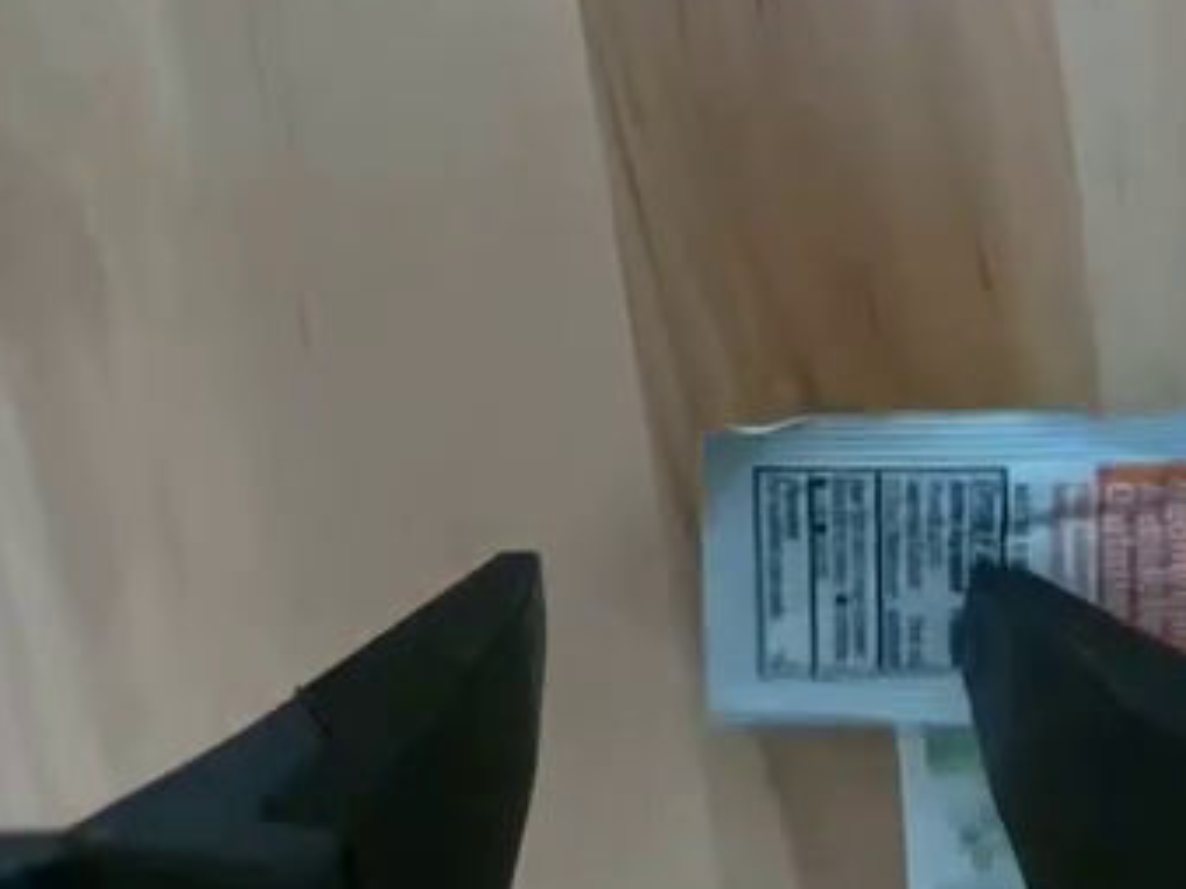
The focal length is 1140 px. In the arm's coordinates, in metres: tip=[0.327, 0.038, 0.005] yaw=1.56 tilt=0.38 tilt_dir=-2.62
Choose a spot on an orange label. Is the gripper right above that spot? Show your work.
Orange label: at (1177, 509)
Where the gripper would land: (782, 618)
Offset right in the image ≈ 0.037 m
Offset up in the image ≈ 0.011 m
Image right, in the arm's axes = (cos(yaw), sin(yaw)) = (cos(1.56), sin(1.56)) = (0.011, 1.000)
Image up, in the arm's axes = (-sin(yaw), cos(yaw)) = (-1.000, 0.011)
Move = offset right × image right + offset up × image up = 0.037 × (0.011, 1.000) + 0.011 × (-1.000, 0.011) = (-0.011, 0.037) m
Goal = tip + move = (0.327, 0.038) + (-0.011, 0.037) = (0.316, 0.075) m
Distance to move = √((-0.011)² + 0.037²) = 0.039 m
Lined up (within 0.02 m)? 0.039 ≥ 0.02, so no
